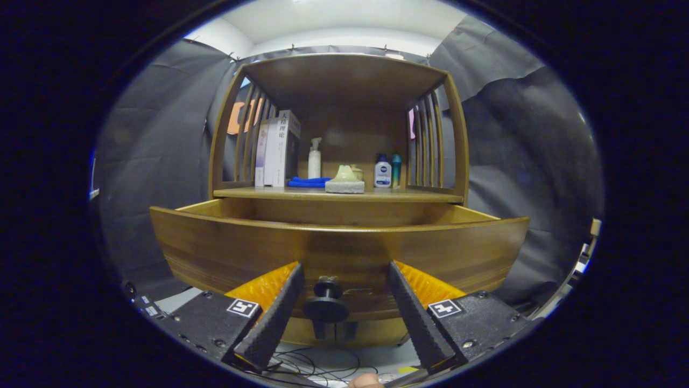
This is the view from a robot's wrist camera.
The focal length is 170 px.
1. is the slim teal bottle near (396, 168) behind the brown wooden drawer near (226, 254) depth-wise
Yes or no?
yes
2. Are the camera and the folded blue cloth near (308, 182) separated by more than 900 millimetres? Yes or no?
no
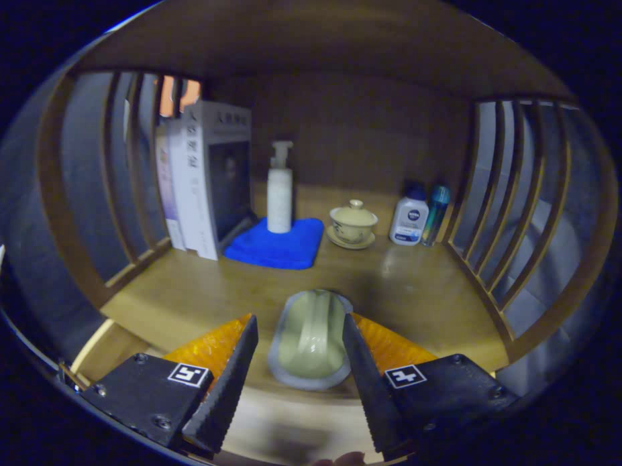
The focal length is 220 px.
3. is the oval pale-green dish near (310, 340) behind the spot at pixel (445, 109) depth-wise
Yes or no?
no
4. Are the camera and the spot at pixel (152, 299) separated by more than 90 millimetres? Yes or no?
yes
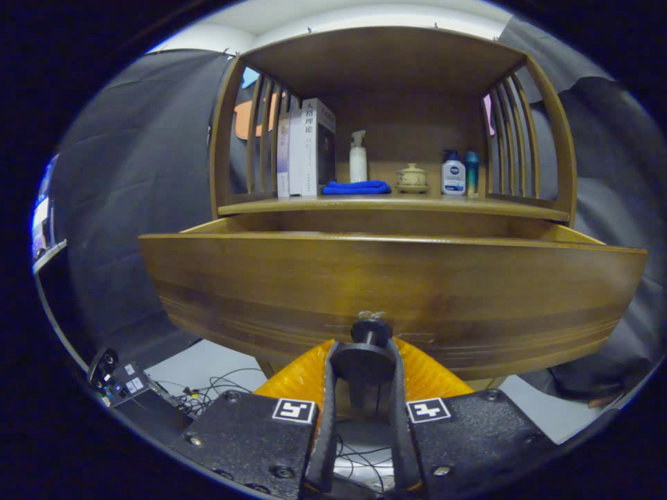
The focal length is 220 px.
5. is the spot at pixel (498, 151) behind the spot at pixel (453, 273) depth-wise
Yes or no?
yes
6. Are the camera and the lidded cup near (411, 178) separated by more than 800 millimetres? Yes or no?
no
